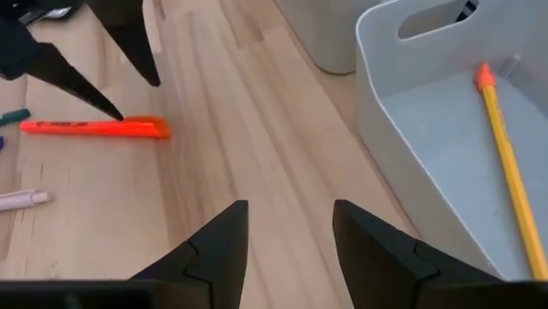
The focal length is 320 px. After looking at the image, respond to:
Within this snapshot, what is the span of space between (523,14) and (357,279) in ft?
0.755

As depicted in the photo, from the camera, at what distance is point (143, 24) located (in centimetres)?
22.5

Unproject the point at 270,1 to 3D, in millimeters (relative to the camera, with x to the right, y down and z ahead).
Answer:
(-4, -161, 338)

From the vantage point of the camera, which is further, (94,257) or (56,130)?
(56,130)

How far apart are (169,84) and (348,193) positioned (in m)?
0.184

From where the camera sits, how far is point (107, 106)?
22.6cm

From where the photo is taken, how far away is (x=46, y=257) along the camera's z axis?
0.210 metres

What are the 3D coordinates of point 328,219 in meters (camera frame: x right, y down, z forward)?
(0.035, 0.042, 0.207)

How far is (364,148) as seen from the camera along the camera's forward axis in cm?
23.1

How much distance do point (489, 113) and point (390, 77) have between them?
0.235 ft

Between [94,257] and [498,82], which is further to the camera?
[498,82]

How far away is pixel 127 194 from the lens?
230 millimetres

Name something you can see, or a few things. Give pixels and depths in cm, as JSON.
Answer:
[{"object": "pencil", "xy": [508, 165], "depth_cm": 20.2}]

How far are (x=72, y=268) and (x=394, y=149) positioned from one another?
21.4cm

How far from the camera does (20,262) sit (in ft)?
0.687

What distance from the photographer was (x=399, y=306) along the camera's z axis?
67 mm

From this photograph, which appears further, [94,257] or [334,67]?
[334,67]

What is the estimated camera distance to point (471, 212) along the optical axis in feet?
0.646
